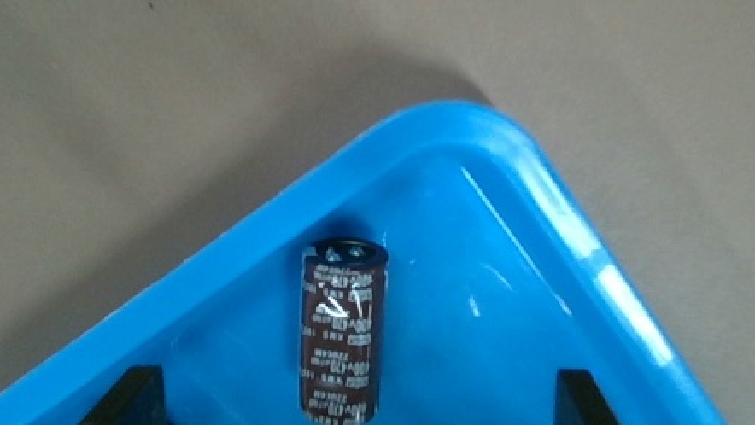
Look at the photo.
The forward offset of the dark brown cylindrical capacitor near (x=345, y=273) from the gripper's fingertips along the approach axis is 0.054 metres.
